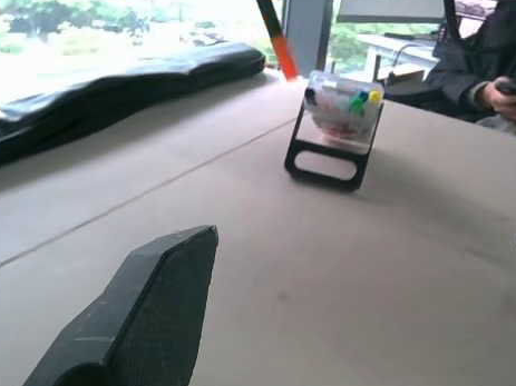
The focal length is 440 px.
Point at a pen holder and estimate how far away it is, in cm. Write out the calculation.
Pixel: (336, 131)
Endpoints: (320, 184), (349, 80)
Apparent span = sqrt((349 - 320)^2 + (184 - 80)^2) = 108 px
Actual span: about 9.7 cm
Distance from the camera = focal length * actual span / apparent span = 440 * 9.7 / 108 = 39.5 cm
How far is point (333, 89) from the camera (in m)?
0.39
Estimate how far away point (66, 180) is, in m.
0.34
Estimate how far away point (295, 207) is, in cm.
35.3
